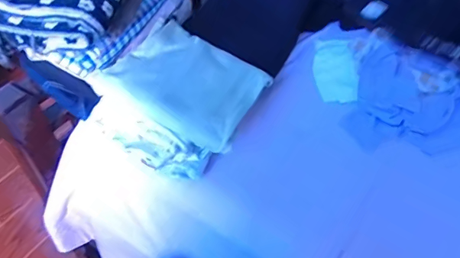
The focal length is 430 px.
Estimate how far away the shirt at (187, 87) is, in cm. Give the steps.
Endpoints: (103, 70), (228, 141)
Physical span ~ 22.3 cm
Span in pixels = sqrt((228 - 103)**2 + (141 - 70)**2) = 144 px
Depth = focal length * physical span / span in pixels = 430 * 22.3 / 144 = 66.6 cm
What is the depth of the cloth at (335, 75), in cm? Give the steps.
Endpoints: (335, 39), (335, 102)
Physical span ~ 11.8 cm
Span in pixels = 102 - 39 = 63 px
Depth = focal length * physical span / span in pixels = 430 * 11.8 / 63 = 80.5 cm
